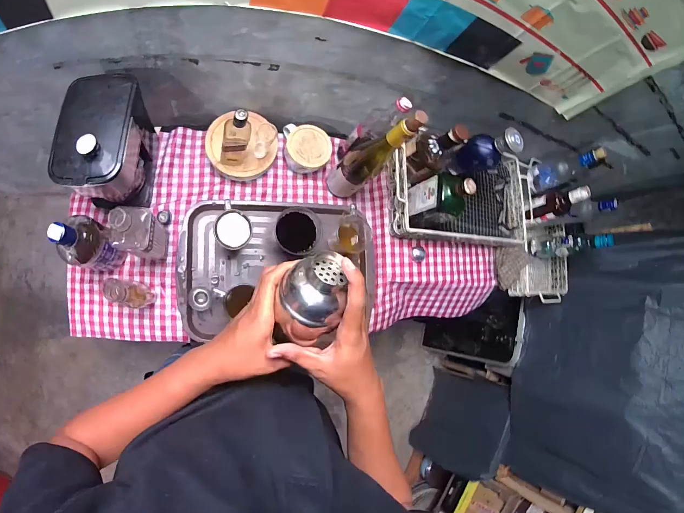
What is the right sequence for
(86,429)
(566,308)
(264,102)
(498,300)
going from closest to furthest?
(86,429)
(264,102)
(566,308)
(498,300)

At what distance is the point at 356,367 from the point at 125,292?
39.6cm

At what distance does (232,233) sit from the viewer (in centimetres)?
57.5

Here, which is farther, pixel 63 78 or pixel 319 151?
pixel 319 151

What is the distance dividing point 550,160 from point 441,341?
2.983 ft

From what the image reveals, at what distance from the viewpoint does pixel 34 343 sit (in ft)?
3.24

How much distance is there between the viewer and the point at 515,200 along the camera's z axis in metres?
0.87

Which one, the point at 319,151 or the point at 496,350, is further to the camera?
the point at 496,350

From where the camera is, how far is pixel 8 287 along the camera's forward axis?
953mm

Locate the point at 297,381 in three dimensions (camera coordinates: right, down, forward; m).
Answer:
(-0.055, 0.167, 0.421)

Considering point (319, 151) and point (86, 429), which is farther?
point (319, 151)

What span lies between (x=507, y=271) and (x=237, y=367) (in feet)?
2.53

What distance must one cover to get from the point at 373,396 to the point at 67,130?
0.59m

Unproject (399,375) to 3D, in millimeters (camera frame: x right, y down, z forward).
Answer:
(296, 585, 1575)

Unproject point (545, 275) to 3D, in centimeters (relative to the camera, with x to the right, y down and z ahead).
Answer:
(69.3, 6.0, 98.1)

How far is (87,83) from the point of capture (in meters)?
0.38

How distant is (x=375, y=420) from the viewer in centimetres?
35.5

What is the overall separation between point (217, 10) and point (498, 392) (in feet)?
4.89

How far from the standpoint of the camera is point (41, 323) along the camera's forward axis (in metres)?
1.01

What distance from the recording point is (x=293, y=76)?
1.829 feet

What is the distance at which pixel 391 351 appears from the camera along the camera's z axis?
5.123 feet

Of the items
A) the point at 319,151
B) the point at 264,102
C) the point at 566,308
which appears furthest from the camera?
the point at 566,308

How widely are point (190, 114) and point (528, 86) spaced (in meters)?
0.73
